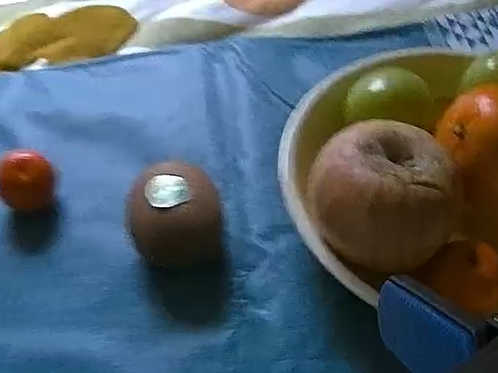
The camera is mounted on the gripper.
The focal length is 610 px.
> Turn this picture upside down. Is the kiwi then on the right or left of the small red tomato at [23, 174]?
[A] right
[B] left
B
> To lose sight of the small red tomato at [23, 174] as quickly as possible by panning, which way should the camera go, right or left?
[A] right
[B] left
A
